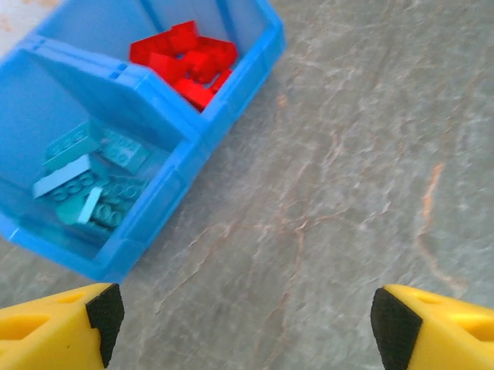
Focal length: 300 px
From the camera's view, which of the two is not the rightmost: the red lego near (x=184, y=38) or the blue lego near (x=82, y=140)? The blue lego
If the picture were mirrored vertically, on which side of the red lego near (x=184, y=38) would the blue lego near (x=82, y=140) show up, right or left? Left
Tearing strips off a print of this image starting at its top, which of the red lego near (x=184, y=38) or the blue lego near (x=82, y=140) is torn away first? The red lego
